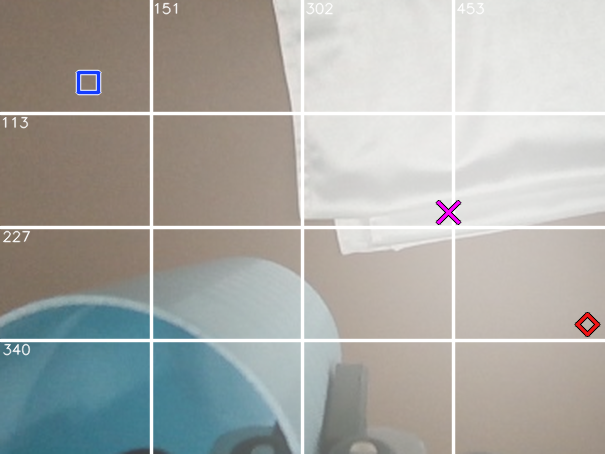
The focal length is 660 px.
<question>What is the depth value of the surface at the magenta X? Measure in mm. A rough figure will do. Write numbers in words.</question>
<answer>Five hundred thirty-seven millimetres</answer>
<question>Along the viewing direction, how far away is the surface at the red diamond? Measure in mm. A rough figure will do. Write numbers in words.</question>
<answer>Five hundred thirty-eight millimetres</answer>
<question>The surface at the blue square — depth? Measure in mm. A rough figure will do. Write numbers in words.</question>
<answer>Five hundred eighty-five millimetres</answer>
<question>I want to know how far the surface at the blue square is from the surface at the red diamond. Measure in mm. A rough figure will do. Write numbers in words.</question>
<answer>Four hundred seventy-six millimetres</answer>
